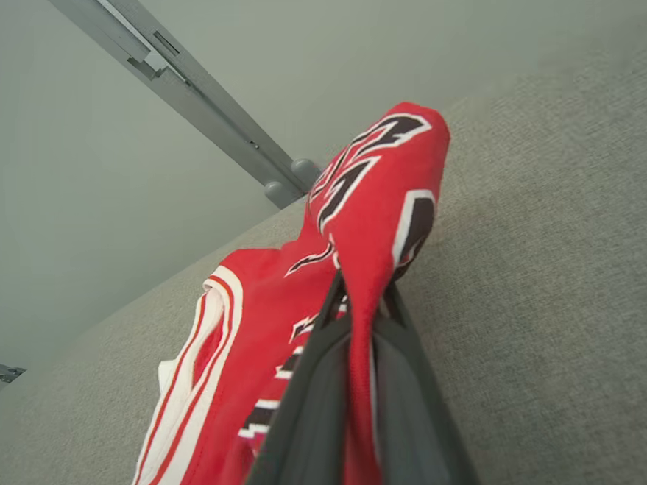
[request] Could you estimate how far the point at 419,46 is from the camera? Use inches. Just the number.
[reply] 18.8
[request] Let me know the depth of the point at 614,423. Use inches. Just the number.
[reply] 4.4
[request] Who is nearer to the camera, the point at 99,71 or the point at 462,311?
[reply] point at 462,311
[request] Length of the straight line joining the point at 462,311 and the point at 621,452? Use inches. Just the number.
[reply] 3.0
